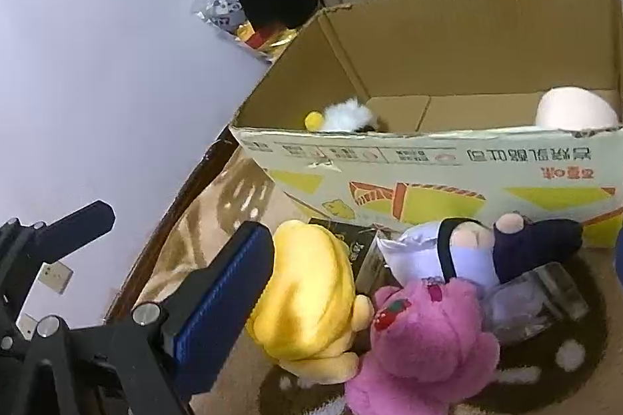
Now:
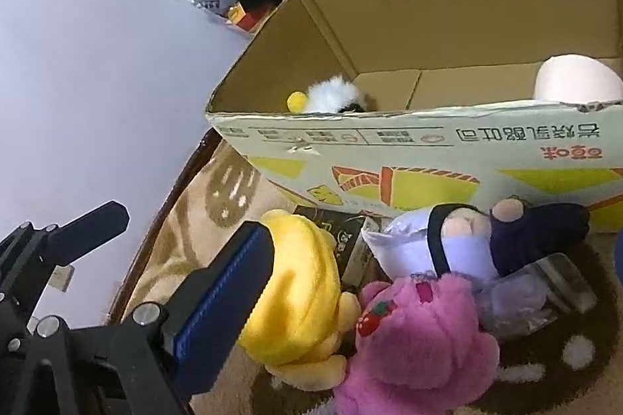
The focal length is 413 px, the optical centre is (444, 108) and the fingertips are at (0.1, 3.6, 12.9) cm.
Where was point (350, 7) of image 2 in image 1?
[367, 35]
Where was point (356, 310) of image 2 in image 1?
[369, 311]
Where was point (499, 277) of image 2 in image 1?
[500, 284]
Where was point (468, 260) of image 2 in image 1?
[472, 269]
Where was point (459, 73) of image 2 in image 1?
[466, 100]
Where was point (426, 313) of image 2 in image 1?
[436, 311]
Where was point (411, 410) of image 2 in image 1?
[418, 403]
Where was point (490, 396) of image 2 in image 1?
[489, 395]
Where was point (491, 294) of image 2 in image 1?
[492, 300]
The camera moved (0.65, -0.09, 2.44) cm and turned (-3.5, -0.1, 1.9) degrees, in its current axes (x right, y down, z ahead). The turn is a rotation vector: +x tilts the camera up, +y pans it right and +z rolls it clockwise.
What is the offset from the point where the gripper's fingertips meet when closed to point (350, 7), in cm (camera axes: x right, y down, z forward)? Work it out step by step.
Match in image 1: (367, 35)
Lens distortion: too large to triangulate
Depth by eye ≈ 31.7 cm
Right of the camera ≈ -7.5 cm
Down from the camera ≈ -8.0 cm
From the fingertips = (right, down, depth) − fingertips = (-7.5, -8.0, 31.7) − (0.1, 3.6, 12.9) = (-7.6, -11.6, 18.8) cm
Would closing now pinch that exact spot? no
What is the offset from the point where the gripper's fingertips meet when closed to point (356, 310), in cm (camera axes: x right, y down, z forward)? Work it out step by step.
Match in image 1: (369, 311)
Lens distortion: large, but it has little effect on this depth
Corrected for the turn = (369, 311) rotated by (3.5, 0.1, -1.9) degrees = (378, 283)
Parallax in y = 283 − 310 = -27 px
Pixels from centre = 283 − 108 = 175 px
Depth = (focal length × move down − pixels from centre × move ahead) ÷ parallax = (413 × (-0.09) − 175 × 2.44) ÷ (-27) = (-37.17 − 427) ÷ (-27) = -464.17 ÷ (-27) = 17.2 cm
Right of the camera ≈ -4.1 cm
Down from the camera ≈ 9.4 cm
From the fingertips = (right, down, depth) − fingertips = (-4.1, 9.4, 17.2) − (0.1, 3.6, 12.9) = (-4.2, 5.8, 4.3) cm
Would closing now pinch that exact spot? no
